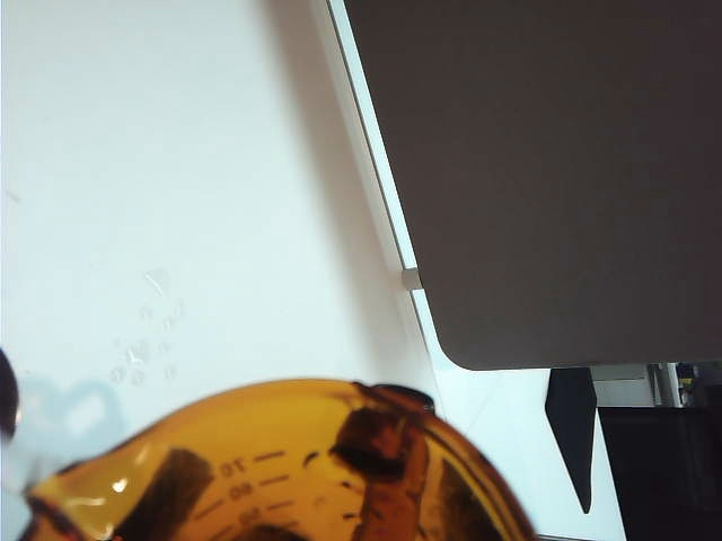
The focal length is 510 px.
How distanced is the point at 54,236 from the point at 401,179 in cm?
31.7

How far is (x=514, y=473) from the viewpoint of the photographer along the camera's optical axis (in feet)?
2.341

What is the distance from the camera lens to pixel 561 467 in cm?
90.5

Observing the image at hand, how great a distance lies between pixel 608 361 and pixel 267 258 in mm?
298

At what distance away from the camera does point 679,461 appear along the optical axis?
1.641 metres

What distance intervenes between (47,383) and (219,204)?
0.148 metres

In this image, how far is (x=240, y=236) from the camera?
1.144ft

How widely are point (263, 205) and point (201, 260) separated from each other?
74 millimetres

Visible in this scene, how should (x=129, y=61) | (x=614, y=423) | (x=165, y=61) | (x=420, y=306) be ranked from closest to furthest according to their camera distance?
1. (x=129, y=61)
2. (x=165, y=61)
3. (x=420, y=306)
4. (x=614, y=423)

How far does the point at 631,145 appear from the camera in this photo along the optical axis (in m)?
0.381

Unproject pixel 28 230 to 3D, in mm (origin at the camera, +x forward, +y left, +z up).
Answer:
(236, 155, 18)

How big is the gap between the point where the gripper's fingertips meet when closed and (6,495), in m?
0.191

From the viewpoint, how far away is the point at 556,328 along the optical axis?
45.2cm

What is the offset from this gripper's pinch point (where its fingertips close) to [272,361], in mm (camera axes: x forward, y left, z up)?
(259, 57, -27)

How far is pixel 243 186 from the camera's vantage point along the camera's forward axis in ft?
1.172

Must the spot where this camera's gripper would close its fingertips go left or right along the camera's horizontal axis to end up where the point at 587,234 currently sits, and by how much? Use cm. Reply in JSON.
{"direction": "right", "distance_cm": 18.6}

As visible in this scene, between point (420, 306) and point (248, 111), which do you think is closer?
point (248, 111)

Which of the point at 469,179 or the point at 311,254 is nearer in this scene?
the point at 311,254

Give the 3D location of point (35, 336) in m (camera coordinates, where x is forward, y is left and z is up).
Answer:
(0.232, 0.149, -0.030)

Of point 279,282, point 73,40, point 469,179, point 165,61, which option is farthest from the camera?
point 469,179

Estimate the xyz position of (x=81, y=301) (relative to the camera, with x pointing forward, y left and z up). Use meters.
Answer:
(0.252, 0.140, -0.016)

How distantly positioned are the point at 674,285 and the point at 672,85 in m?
0.147

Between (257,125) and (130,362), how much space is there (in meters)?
0.197

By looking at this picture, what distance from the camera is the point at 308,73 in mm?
448

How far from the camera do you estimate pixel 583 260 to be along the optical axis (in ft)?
1.388

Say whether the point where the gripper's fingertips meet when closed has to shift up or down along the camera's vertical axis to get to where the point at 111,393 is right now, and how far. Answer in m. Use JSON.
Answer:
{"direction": "down", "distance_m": 0.025}

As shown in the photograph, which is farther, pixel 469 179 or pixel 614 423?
pixel 614 423
